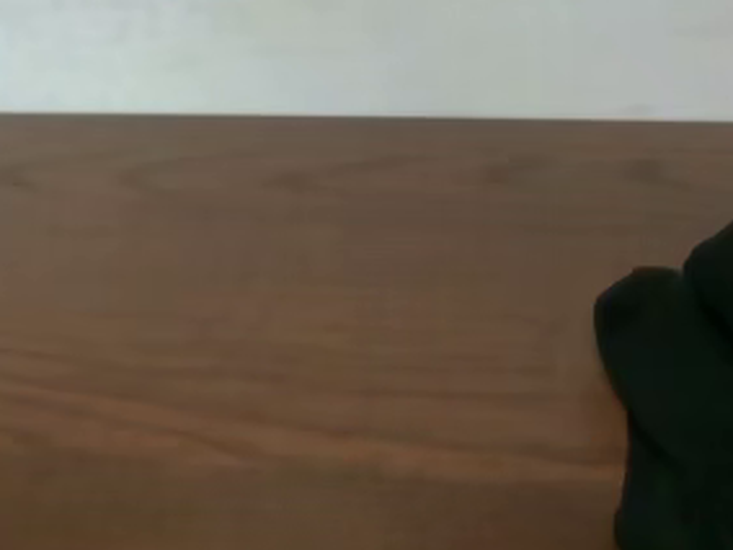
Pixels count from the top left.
<question>Could you work out the distance between the spot at pixel (698, 148) and the spot at pixel (388, 122) (centimetres)? Number only.</question>
<answer>20.7</answer>
<question>Tell me the distance between the camera and the spot at pixel (336, 422). In centimetres, please. Number only.</question>
<answer>34.7</answer>
<question>Identify the one closer to the camera: the spot at pixel (582, 489) or the spot at pixel (499, 76).</question>
<answer>spot at pixel (582, 489)</answer>
<question>In the actual world, the spot at pixel (499, 76) is how far from the spot at pixel (40, 145) (centimetres)? Number only.</question>
<answer>32.8</answer>
